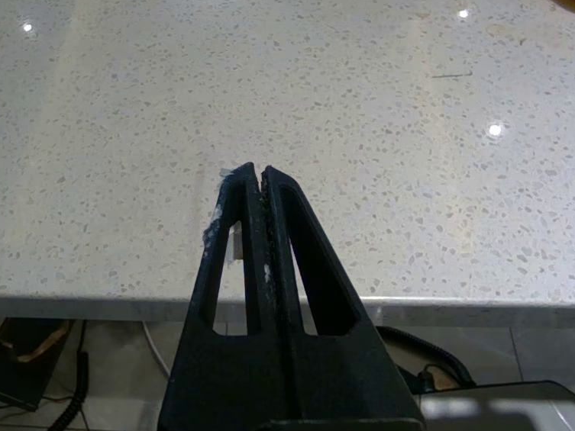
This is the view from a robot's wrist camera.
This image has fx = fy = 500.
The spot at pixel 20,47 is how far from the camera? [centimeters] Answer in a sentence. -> The depth is 33.9 centimetres.
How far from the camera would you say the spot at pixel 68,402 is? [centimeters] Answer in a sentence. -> It's roughly 105.4 centimetres from the lens.
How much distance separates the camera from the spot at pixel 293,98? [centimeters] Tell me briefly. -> 31.8 centimetres from the camera.
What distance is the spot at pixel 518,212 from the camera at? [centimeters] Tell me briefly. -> Roughly 28.2 centimetres from the viewpoint.
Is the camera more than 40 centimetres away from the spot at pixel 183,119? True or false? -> false
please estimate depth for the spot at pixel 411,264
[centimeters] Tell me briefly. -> Estimated at 26.4 centimetres.
